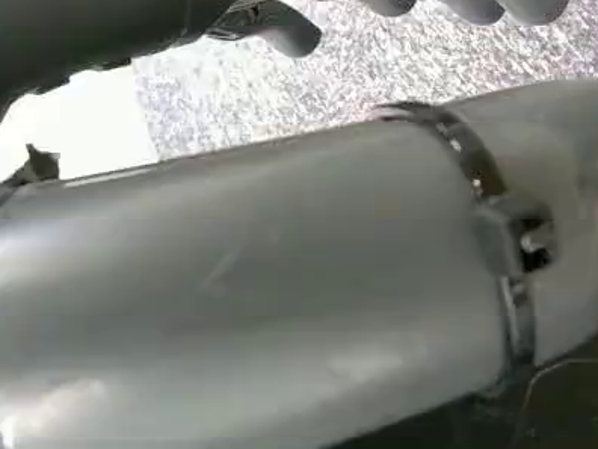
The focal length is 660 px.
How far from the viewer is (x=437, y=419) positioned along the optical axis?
8.3cm

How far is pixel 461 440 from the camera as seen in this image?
0.266ft

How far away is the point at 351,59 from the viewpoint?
88.6 cm

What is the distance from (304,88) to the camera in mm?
973
